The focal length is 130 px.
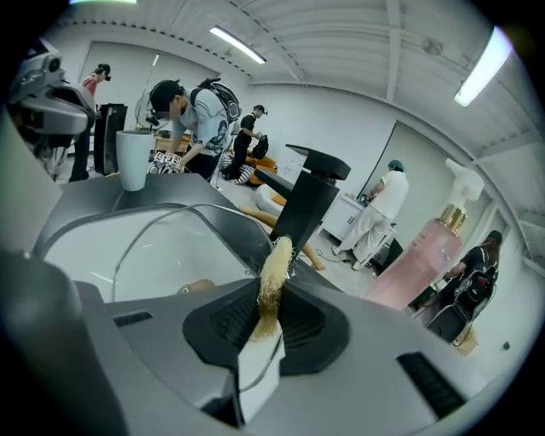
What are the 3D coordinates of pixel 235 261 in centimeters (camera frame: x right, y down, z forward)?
(-5.8, 7.4, 19.3)

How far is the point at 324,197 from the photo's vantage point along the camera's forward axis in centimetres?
14.0

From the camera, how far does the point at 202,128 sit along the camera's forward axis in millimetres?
797

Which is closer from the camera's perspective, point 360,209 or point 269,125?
point 360,209

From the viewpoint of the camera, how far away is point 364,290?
4.742ft

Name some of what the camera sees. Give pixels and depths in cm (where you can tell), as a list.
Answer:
- black faucet [311, 200]: 14.7 cm
- white cup [133, 158]
- pink soap bottle [421, 255]
- lid [162, 248]: 17.4 cm

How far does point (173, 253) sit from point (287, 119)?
3545mm

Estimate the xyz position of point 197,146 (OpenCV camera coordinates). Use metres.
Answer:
(-0.584, -0.534, 0.852)

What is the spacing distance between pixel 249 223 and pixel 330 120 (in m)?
3.037

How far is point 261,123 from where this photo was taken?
3.147 m

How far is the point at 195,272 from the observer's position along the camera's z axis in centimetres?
17.5

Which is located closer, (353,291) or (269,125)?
(353,291)

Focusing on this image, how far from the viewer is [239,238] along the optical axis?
23.0 cm

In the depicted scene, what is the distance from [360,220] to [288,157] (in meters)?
2.102

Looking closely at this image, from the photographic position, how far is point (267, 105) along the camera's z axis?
9.619 ft

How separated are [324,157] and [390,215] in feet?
6.387

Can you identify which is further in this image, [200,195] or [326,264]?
[326,264]

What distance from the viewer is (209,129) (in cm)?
83.5
